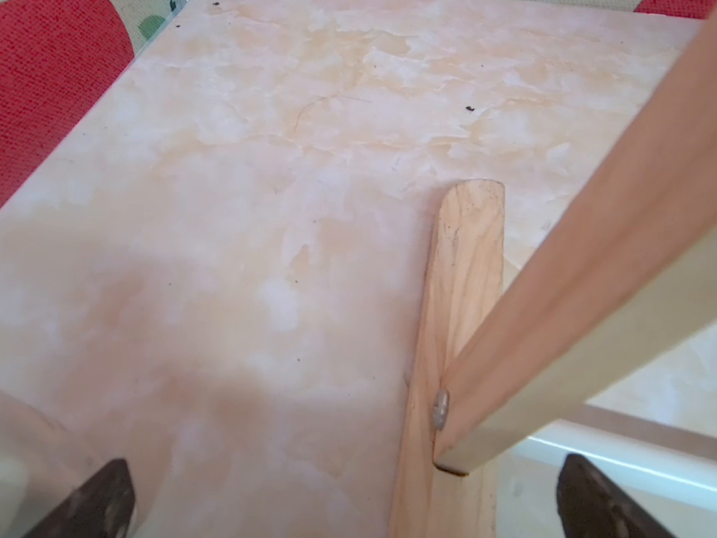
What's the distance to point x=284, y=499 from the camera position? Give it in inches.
About 5.6 in.
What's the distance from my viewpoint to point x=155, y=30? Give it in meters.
About 0.372 m.
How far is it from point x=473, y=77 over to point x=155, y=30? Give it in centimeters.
About 29.9 cm.
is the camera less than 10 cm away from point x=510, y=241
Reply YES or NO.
NO.
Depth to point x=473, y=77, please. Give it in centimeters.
About 27.3 cm.
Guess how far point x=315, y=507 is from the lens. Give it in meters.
About 0.141 m.
